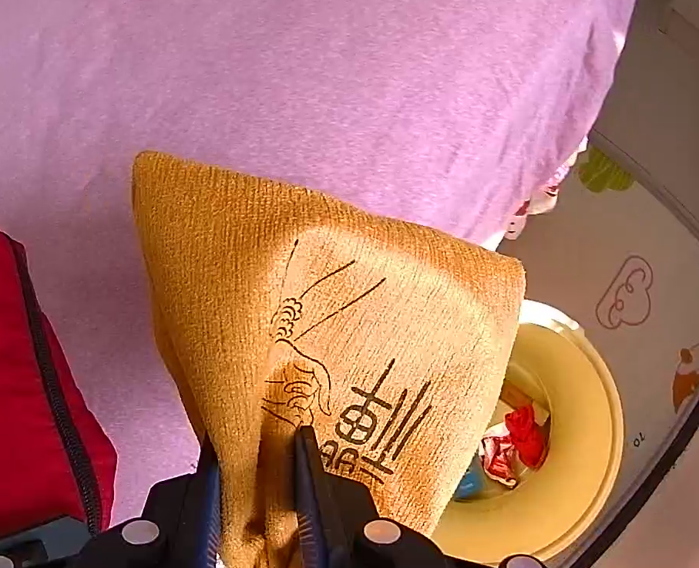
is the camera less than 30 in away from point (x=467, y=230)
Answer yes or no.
Yes.
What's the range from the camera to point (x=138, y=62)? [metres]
Approximately 0.320 m.
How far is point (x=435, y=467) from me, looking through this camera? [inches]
Approximately 4.9 in.
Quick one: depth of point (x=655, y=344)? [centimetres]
Approximately 67.7 cm.
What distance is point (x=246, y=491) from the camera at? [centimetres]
Approximately 10.2 cm.
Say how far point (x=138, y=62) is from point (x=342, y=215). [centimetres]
Approximately 29.9 cm.
